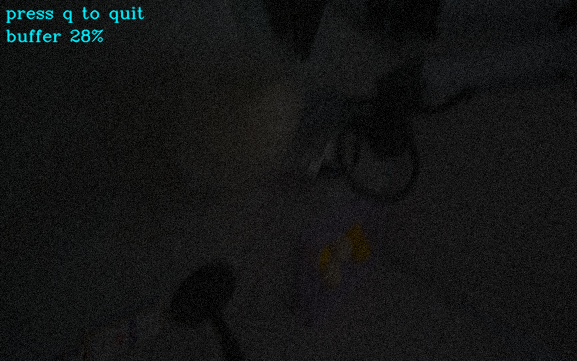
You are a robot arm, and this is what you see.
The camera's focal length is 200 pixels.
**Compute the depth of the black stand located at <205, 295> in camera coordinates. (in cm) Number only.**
37.0

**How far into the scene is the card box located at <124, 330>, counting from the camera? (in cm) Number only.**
29.3

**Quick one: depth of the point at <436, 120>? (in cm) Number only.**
74.8

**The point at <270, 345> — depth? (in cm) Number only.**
50.0

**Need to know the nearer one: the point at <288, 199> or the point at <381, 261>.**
point at <288, 199>

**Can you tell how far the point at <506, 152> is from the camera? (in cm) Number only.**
62.2

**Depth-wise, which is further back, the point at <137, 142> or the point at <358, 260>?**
point at <358, 260>

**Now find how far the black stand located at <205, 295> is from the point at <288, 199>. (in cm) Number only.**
23.6

